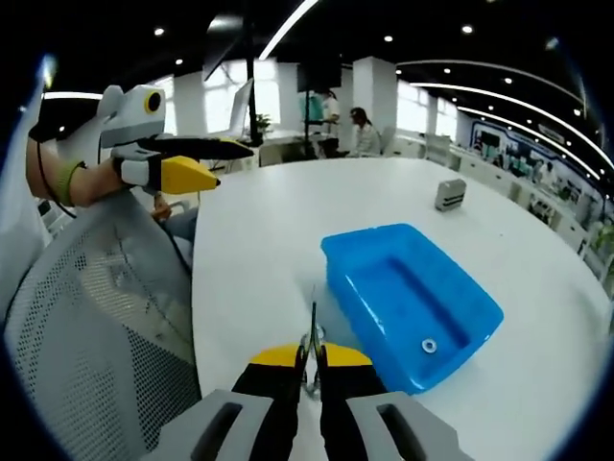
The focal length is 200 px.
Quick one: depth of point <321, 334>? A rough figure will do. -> 172 millimeters
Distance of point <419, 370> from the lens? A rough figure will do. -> 130 millimeters
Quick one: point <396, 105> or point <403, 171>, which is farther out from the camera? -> Point <396, 105>
